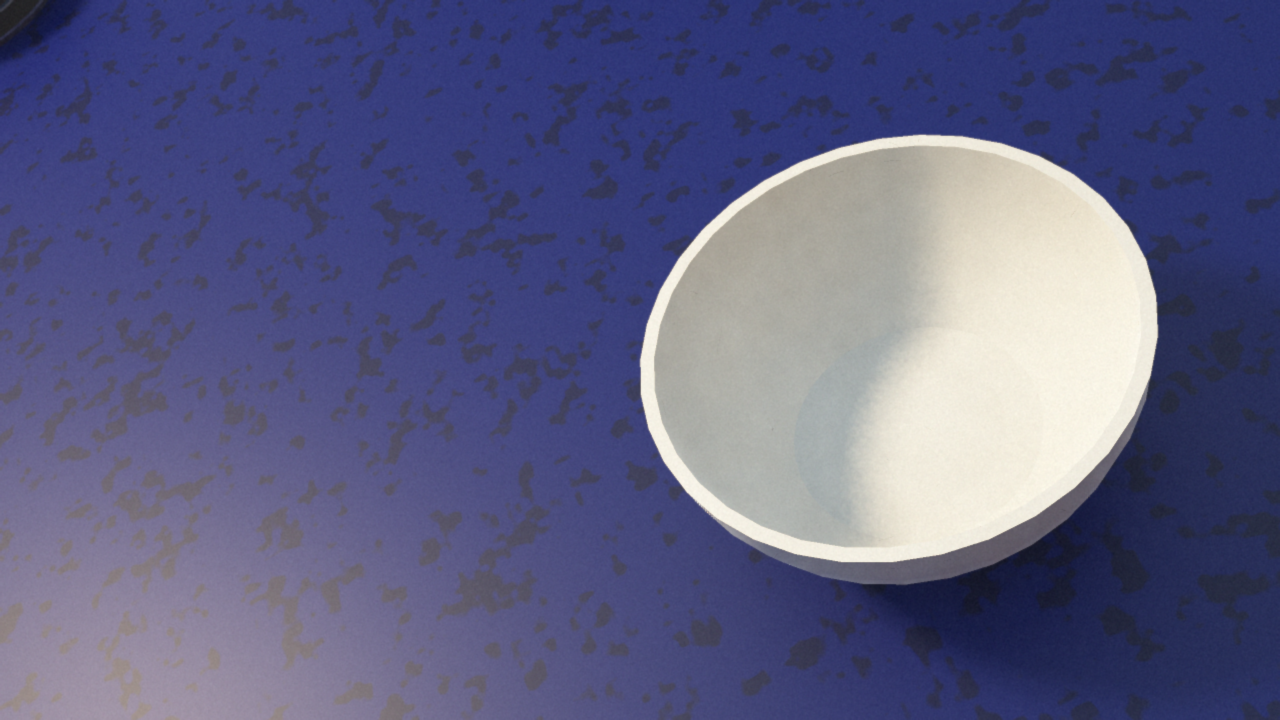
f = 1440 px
From the viewpoint of this photo, the spot at 1197,90 is 14.1 inches away.
Seen from the camera, the spot at 580,401 lies at a depth of 14.3 inches.
A straight line from the bowl near 901,357 to the spot at 149,471 would be 8.2 inches long.
